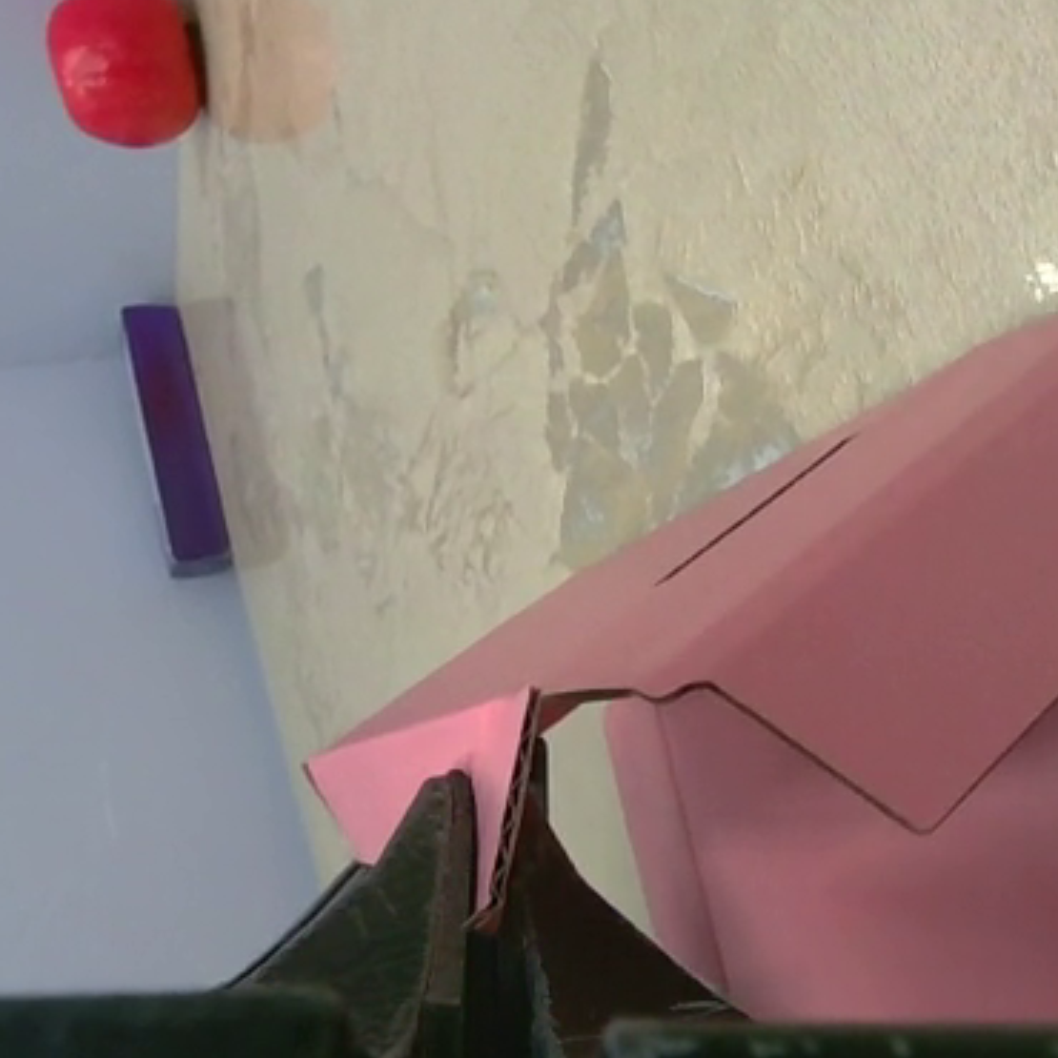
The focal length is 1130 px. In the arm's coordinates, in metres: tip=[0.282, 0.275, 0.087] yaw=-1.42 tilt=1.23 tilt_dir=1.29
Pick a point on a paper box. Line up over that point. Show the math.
Paper box: at (927, 770)
Going straight down, the gripper lands at: (948, 708)
Gap right in the image ≈ 0.050 m
Gap up in the image ≈ 0.029 m (as if seen from straight overhead; perspective puts the point's pixel below the landing spot)
Image right, in the arm's axes = (cos(yaw), sin(yaw)) = (cos(-1.42), sin(-1.42)) = (0.150, -0.989)
Image up, in the arm's axes = (-sin(yaw), cos(yaw)) = (0.989, 0.150)
Move = gap right × image right + gap up × image up = 0.050 × (0.150, -0.989) + 0.029 × (0.989, 0.150) = (0.036, -0.045) m
Target = tip + move = (0.282, 0.275) + (0.036, -0.045) = (0.318, 0.230) m
Distance to move = √(0.036² + (-0.045)²) = 0.058 m
Lined up already (within 0.02 m)? 0.058 ≥ 0.02, so no
